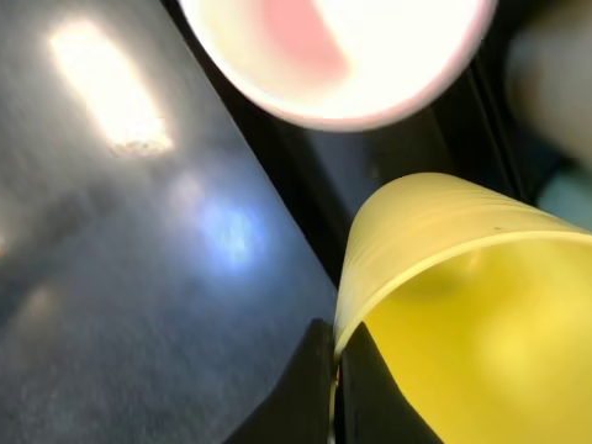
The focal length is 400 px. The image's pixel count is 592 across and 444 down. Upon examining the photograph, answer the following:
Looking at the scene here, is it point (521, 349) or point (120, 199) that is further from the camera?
point (120, 199)

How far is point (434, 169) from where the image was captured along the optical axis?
7.98 inches

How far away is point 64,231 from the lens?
209mm

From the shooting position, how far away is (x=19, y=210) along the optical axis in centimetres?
20.4

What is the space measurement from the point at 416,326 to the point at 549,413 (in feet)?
0.171

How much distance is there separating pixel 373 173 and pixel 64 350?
0.200m

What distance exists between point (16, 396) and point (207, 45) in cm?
25.2

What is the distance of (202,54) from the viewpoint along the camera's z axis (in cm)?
18.2

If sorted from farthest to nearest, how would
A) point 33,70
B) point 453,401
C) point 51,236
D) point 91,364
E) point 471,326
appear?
1. point 91,364
2. point 51,236
3. point 33,70
4. point 471,326
5. point 453,401

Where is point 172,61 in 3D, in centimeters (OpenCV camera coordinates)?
(-5.6, -7.3, 18.3)

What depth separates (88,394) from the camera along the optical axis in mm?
245

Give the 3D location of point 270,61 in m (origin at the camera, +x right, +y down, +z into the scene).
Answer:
(-0.006, -0.043, 0.106)

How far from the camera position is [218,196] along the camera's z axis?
0.205m

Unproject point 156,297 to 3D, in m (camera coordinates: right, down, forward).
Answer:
(-0.077, 0.042, 0.224)

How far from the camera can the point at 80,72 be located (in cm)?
18.3

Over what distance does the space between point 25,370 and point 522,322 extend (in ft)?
0.857

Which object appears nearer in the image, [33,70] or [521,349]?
[521,349]

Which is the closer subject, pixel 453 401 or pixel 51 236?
pixel 453 401

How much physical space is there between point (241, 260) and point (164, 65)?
0.337 ft

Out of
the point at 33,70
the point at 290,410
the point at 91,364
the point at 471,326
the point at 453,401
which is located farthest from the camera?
the point at 91,364

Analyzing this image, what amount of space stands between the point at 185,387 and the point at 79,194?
0.130 meters

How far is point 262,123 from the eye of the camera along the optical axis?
19.2 centimetres

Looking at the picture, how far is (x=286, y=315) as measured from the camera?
0.231 metres
